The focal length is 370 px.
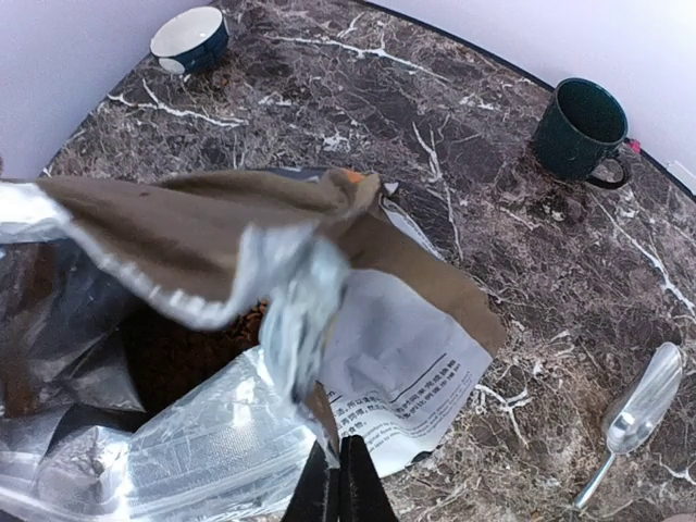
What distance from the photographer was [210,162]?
1.377ft

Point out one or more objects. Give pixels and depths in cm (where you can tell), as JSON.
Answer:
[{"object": "pet food", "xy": [185, 353]}, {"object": "small blue-and-white bowl", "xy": [190, 38], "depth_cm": 41.5}, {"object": "dark green mug", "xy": [582, 126]}]

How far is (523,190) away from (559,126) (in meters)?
0.084

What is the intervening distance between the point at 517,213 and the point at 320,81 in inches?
11.40

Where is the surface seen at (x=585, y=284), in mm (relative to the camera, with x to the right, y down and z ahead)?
(260, 24, 332)

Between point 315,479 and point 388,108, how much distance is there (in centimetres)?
42.1

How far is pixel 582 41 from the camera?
13.34 inches

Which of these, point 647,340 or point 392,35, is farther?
point 392,35

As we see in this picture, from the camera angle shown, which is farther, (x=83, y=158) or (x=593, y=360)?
(x=83, y=158)

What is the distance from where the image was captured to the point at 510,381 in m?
0.315

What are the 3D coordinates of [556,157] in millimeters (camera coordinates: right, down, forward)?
(235, -112, 344)

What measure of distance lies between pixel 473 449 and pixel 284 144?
38.1 cm

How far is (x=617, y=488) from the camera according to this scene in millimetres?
263

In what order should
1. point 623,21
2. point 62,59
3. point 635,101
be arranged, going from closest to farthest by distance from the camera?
point 623,21 → point 635,101 → point 62,59

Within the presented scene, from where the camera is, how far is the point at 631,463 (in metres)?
0.269

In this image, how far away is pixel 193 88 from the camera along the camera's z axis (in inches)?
18.28

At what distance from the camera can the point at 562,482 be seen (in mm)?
277

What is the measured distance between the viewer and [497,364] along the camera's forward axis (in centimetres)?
32.2
